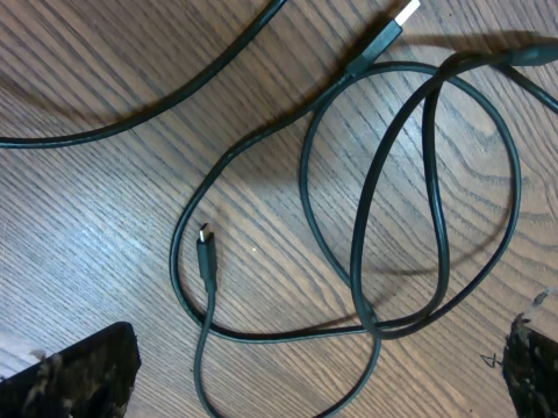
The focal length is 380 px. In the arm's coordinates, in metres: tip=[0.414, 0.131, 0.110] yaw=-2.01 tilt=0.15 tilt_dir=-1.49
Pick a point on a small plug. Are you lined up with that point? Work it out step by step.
Small plug: pixel (204, 246)
Where the gripper would land: (294, 193)
Gap right in the picture ~ -0.048 m
Gap up in the picture ~ -0.027 m
Picture right, in the arm's axes = (cos(yaw), sin(yaw)) = (cos(-2.01), sin(-2.01)) = (-0.425, -0.905)
Picture up, in the arm's axes = (-sin(yaw), cos(yaw)) = (0.905, -0.425)
Move = gap right * picture right + gap up * picture up = -0.048 * (-0.425, -0.905) + (-0.027) * (0.905, -0.425) = (-0.004, 0.055) m
Target = tip + move = (0.414, 0.131) + (-0.004, 0.055) = (0.410, 0.186) m
Distance to move = sqrt((-0.004)**2 + 0.055**2) = 0.055 m
Lined up (within 0.02 m)? 0.055 >= 0.02, so no
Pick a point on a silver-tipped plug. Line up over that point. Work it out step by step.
Silver-tipped plug: pixel (398, 24)
Where the gripper would land: (294, 193)
Gap right in the picture ~ 0.045 m
Gap up in the picture ~ 0.081 m
Picture right, in the arm's axes = (cos(yaw), sin(yaw)) = (cos(-2.01), sin(-2.01)) = (-0.425, -0.905)
Picture up, in the arm's axes = (-sin(yaw), cos(yaw)) = (0.905, -0.425)
Move = gap right * picture right + gap up * picture up = 0.045 * (-0.425, -0.905) + 0.081 * (0.905, -0.425) = (0.054, -0.075) m
Target = tip + move = (0.414, 0.131) + (0.054, -0.075) = (0.468, 0.056) m
Distance to move = sqrt(0.054**2 + (-0.075)**2) = 0.092 m
Lined up already (within 0.02 m)? 0.092 >= 0.02, so no
